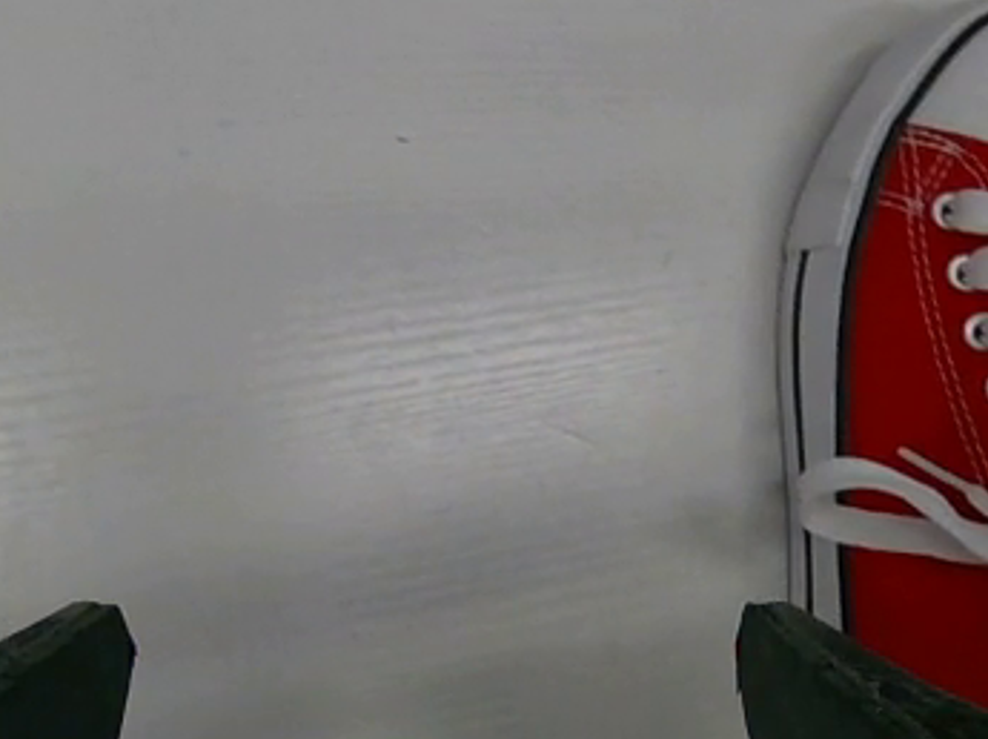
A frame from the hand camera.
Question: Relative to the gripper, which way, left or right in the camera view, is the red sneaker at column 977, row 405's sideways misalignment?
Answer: right

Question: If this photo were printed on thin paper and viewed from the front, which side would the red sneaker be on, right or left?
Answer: right

